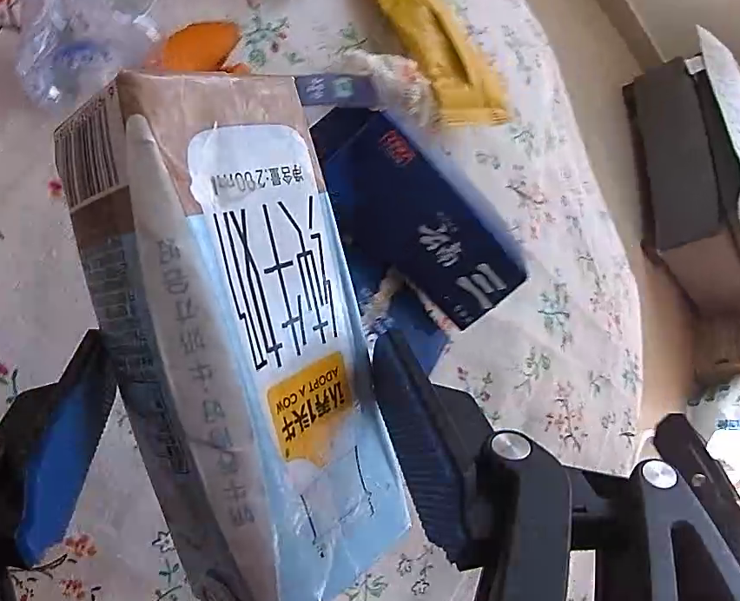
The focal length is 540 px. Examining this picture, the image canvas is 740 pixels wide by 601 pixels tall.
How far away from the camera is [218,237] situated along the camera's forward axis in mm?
88

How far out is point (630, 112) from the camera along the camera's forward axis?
137.5 centimetres

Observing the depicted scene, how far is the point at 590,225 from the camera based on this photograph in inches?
16.86

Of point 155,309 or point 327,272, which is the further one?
point 327,272

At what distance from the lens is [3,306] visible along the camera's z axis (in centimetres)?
14.3

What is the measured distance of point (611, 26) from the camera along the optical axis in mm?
1513

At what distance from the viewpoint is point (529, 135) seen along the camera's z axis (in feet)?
1.221

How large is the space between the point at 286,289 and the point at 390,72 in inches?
7.32

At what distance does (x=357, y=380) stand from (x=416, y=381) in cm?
1.6

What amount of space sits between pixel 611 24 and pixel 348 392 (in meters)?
1.877

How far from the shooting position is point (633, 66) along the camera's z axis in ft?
5.154

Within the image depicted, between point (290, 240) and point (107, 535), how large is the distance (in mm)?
131

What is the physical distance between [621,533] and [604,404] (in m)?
0.332

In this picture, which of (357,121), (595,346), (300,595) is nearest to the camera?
(300,595)

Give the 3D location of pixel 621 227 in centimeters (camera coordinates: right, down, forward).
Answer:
(59.2, -14.1, 114.3)

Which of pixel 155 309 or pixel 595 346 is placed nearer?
pixel 155 309

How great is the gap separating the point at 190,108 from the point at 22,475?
0.069 m

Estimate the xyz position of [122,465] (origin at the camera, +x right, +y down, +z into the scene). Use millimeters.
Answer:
(-81, 59, 164)

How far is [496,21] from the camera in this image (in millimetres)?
381

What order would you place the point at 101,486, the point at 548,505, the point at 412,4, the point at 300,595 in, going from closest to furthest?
the point at 548,505, the point at 300,595, the point at 101,486, the point at 412,4

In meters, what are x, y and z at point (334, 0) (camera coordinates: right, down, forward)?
(-0.014, -0.164, 0.263)

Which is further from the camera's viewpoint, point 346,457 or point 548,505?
point 346,457

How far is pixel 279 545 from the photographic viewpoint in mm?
92
